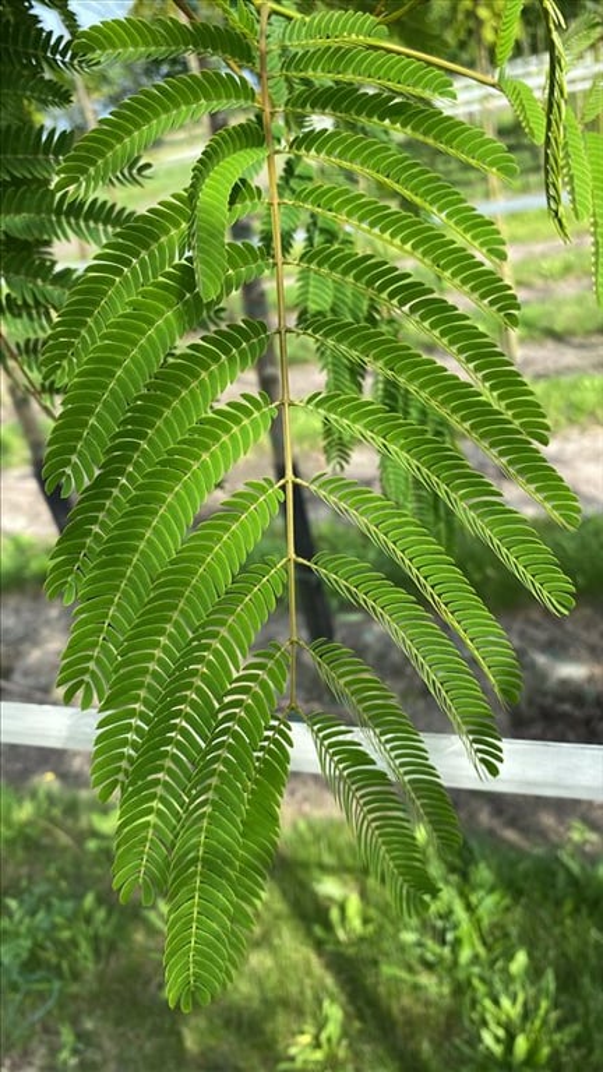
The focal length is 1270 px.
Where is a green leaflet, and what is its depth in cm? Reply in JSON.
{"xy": [217, 839], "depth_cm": 42.2}
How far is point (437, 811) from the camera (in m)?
0.460
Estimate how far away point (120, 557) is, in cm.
43.3
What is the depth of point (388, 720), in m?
0.459
